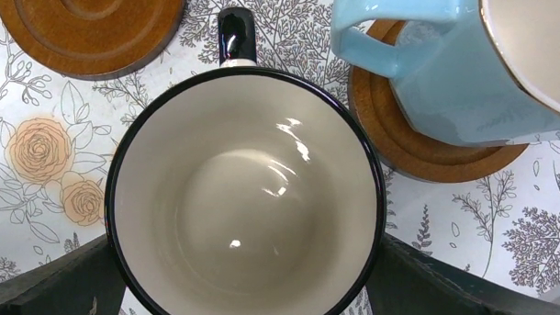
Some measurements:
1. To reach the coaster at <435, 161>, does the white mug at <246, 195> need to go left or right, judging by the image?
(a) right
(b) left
(a) right
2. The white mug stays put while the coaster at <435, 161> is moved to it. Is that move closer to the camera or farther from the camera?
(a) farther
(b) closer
(b) closer
